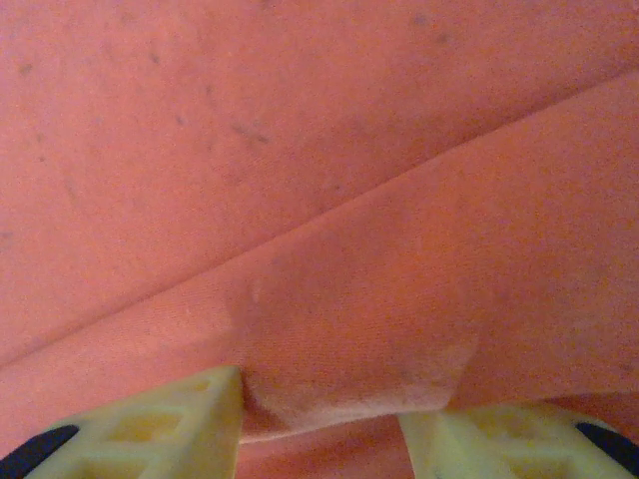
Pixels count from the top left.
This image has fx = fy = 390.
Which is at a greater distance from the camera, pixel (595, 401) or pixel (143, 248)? pixel (143, 248)
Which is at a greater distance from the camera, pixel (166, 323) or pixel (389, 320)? pixel (166, 323)
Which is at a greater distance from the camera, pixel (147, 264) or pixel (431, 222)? pixel (147, 264)
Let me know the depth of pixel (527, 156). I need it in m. approximately 0.069 m
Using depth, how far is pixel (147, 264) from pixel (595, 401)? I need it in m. approximately 0.110 m
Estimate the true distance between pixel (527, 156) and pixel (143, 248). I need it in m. approximately 0.096 m
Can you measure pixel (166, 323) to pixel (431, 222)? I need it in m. approximately 0.072 m
